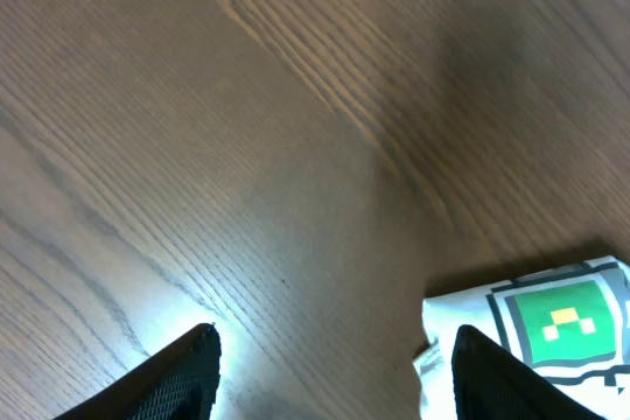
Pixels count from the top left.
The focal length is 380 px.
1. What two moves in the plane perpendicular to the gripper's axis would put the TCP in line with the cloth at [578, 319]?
The sideways and vertical offset from the gripper's axis to the cloth at [578, 319] is 17.8 centimetres right and 11.7 centimetres down.
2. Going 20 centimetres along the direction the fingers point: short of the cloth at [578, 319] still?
nope
